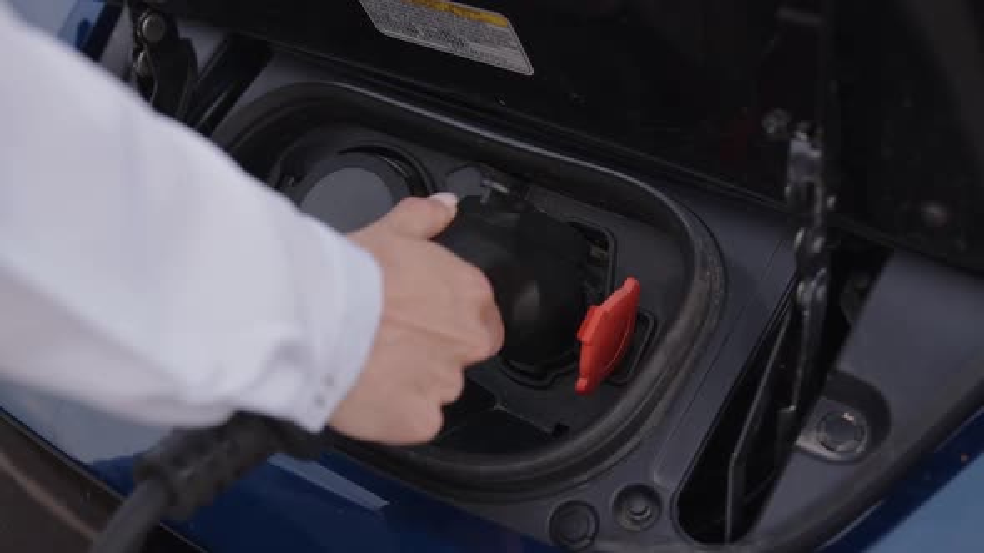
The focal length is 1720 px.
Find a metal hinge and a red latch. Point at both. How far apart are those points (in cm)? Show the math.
Metal hinge: pixel (808, 262), depth ≈ 68.5 cm
Red latch: pixel (607, 335), depth ≈ 72.4 cm
Offset in the image plane ≈ 8.3 cm
Depth offset = 72.4 − 68.5 = 3.9 cm
Distance = √(offset in the image plane² + depth offset²) = √(8.3² + 3.9²) = 9.2 cm
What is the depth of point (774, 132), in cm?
67.3
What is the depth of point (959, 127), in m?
0.63
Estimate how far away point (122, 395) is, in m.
0.58
